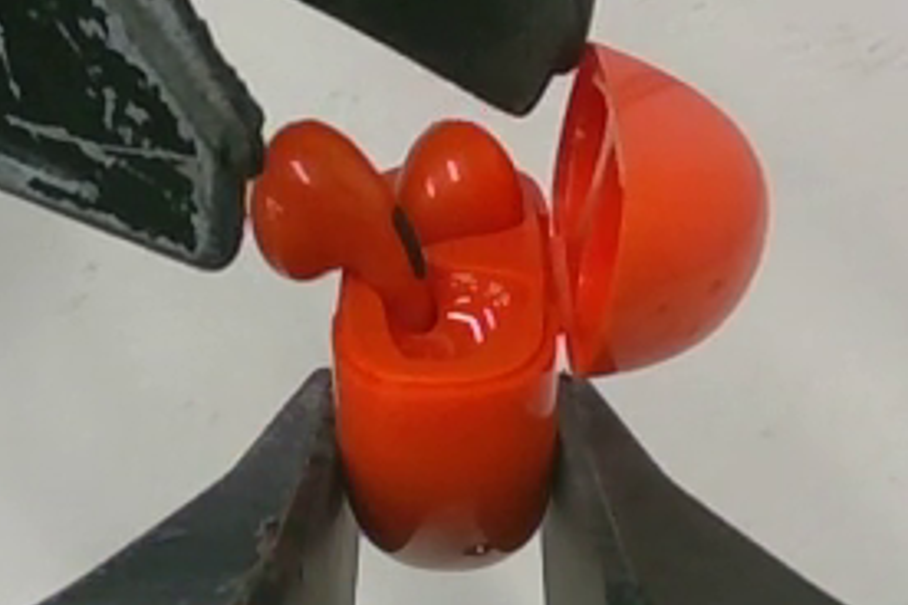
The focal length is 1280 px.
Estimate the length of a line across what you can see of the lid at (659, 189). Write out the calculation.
True size ≈ 2.8 cm
Endpoints: (659, 70), (659, 360)
Size in pixels = 360 − 70 = 290 px
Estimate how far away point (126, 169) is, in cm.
9.8
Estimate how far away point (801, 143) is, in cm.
52.6
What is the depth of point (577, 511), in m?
0.105
